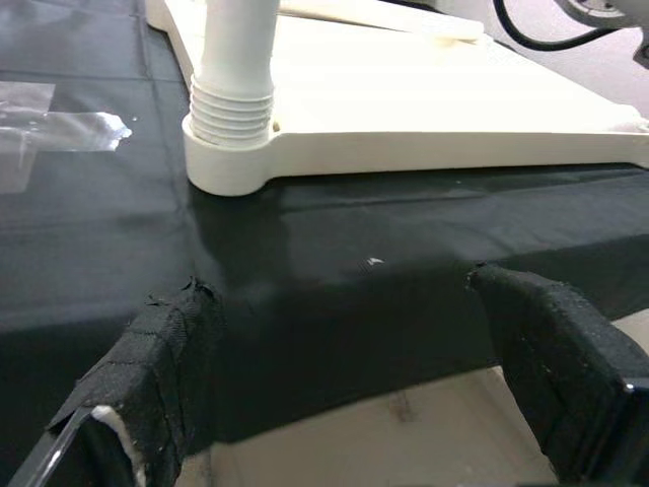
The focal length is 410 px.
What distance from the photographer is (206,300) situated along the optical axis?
0.306 feet

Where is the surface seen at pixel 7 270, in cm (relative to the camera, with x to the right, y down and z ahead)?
(-15.0, 1.2, 19.3)

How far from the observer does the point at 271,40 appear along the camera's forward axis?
216 mm

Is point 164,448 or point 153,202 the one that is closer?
point 164,448

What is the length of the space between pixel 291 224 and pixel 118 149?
0.129 metres

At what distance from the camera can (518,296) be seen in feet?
0.280

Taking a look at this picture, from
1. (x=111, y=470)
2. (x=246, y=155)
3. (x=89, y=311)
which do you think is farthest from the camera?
(x=246, y=155)

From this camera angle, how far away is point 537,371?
0.078 m

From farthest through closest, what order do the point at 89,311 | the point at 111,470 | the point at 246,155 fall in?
the point at 246,155, the point at 89,311, the point at 111,470

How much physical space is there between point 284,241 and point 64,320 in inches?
4.63

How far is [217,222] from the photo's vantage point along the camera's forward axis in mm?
247

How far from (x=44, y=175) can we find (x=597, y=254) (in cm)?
40.1

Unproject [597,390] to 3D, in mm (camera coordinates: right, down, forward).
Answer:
(41, 22, 62)

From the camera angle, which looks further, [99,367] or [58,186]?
[58,186]

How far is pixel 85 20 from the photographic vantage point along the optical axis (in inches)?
17.31

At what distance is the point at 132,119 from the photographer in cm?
30.6

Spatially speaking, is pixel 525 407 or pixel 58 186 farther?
pixel 58 186

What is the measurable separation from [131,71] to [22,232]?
0.716 ft

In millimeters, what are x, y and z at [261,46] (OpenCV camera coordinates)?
(-34, -102, 212)

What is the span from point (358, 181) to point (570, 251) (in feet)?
0.564

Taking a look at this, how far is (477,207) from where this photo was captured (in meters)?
0.324

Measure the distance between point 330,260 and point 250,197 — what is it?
0.069 metres

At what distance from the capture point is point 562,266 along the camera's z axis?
31.7 cm
